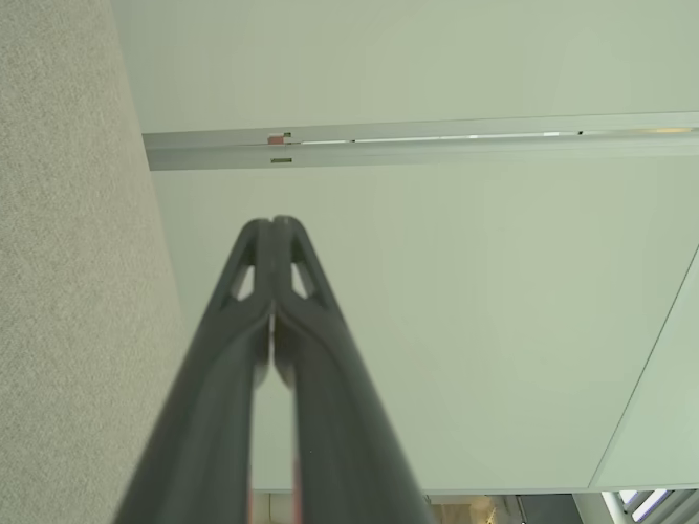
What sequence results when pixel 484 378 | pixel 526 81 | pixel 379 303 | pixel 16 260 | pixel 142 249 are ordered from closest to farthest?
pixel 16 260, pixel 142 249, pixel 526 81, pixel 379 303, pixel 484 378

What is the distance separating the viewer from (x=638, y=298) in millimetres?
1040

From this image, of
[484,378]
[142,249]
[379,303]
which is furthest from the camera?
[484,378]

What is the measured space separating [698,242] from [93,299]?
992 mm

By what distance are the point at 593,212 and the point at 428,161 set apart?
11.60 inches

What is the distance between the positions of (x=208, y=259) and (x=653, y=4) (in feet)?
2.551

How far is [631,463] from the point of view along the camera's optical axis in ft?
4.592

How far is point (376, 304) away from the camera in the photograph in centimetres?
102.6

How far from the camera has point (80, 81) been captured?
298 millimetres

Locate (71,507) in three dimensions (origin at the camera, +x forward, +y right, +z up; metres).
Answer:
(0.304, -0.171, -0.155)

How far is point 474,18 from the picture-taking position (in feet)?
2.253

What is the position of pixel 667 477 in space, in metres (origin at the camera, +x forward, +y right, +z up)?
(1.436, 0.774, -0.526)

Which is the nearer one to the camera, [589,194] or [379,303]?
[589,194]

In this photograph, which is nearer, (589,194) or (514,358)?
(589,194)

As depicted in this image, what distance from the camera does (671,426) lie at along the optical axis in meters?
1.303

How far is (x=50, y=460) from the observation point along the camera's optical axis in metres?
0.274

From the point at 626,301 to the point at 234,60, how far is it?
0.837m

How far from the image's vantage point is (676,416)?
4.210 feet

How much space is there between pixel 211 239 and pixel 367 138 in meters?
0.340

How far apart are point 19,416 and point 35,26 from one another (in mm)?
211

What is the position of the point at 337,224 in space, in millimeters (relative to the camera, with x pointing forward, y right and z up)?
(904, -19, 67)

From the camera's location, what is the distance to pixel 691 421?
1.296m

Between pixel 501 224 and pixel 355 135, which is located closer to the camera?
pixel 355 135
